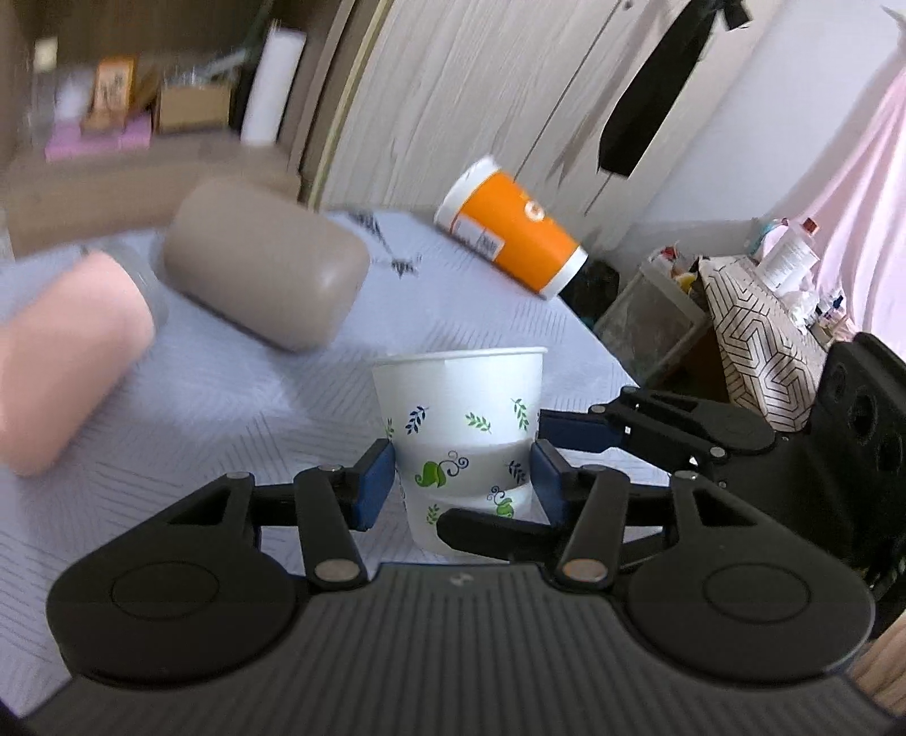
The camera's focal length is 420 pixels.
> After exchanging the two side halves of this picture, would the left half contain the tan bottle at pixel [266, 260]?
no
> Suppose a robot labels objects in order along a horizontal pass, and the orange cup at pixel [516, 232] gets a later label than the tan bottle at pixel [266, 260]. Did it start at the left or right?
left
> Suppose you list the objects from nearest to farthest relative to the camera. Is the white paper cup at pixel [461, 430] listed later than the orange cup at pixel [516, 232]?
no
